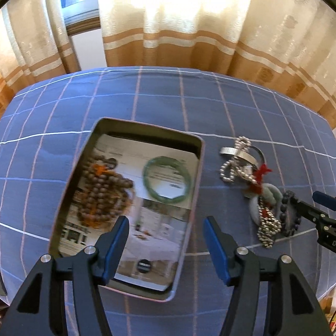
**So how far away from us is the red tassel seen at (261, 171) in this picture?
[a] 39.8 cm
[b] 20.1 cm**
b

**Quick one: point (82, 144) nearer the lens than point (190, 253)?
[a] No
[b] Yes**
a

**What's the camera depth reading for point (250, 75)?
[a] 36.9 cm
[b] 61.6 cm
[c] 22.1 cm**
b

**Which is closer to the camera if you compare point (265, 114) and point (143, 50)?
[a] point (265, 114)
[b] point (143, 50)**
a

